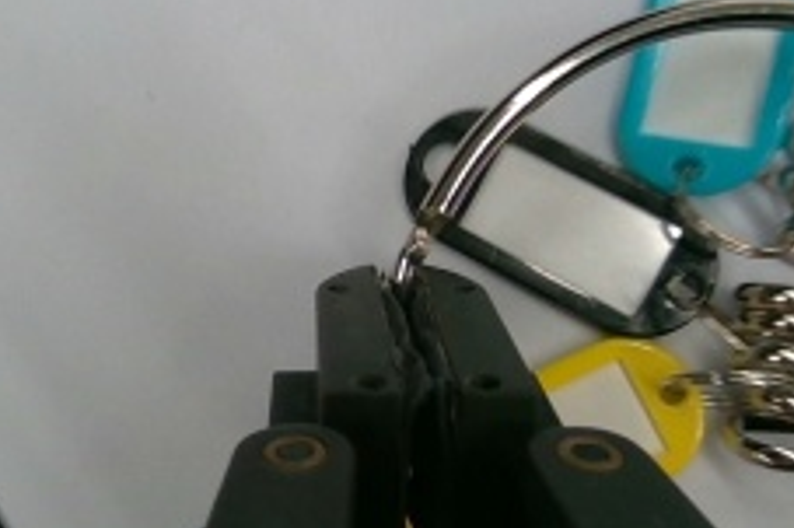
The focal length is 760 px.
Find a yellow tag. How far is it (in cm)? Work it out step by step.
Pixel: (620, 393)
Edge pixels: (558, 356), (705, 430)
Apparent size = √((705 − 558)² + (430 − 356)²) = 165 px
Actual size ≈ 2.2 cm
Depth = focal length × actual size ÷ apparent size = 760 × 2.2 ÷ 165 = 10.1 cm
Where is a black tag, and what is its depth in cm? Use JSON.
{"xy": [571, 229], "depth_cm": 11.1}
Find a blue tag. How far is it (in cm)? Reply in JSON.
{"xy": [708, 89], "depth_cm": 10.9}
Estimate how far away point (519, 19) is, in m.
0.119
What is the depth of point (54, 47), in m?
0.135
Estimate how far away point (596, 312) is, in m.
0.111
